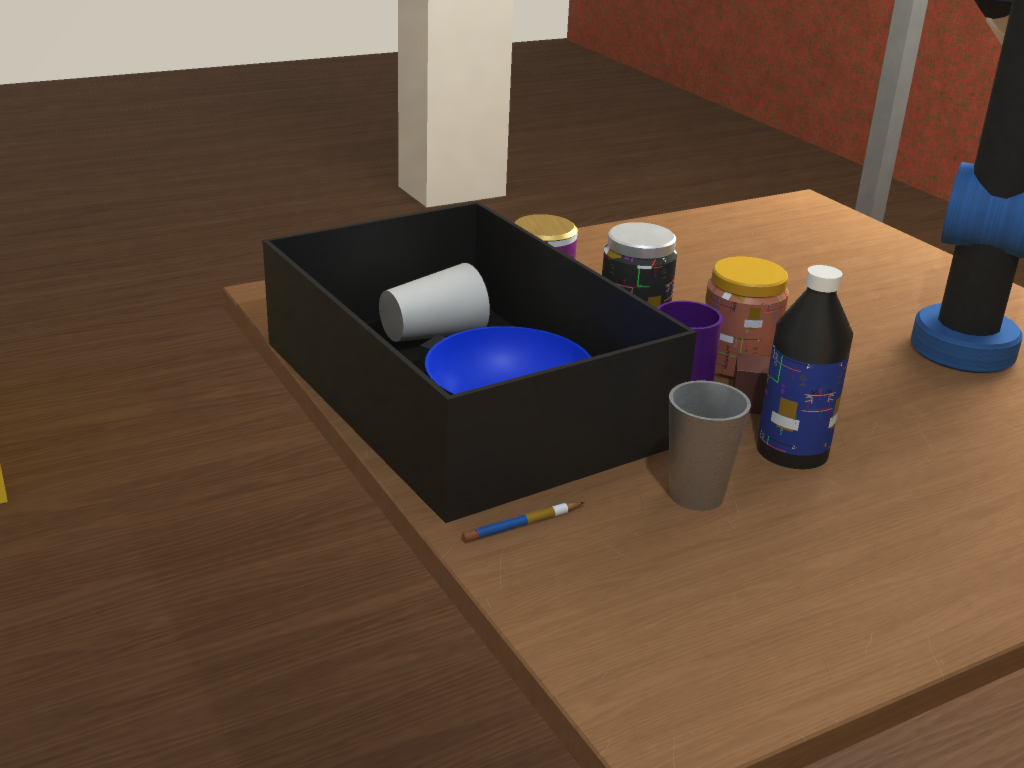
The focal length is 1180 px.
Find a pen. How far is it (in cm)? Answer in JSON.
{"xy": [518, 521], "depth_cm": 99.0}
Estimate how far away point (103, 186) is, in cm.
393.4
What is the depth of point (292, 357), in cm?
121.9
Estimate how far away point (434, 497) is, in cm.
100.2
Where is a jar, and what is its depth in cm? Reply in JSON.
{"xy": [746, 307], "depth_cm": 119.9}
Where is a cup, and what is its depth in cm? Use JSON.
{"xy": [704, 441], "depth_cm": 98.6}
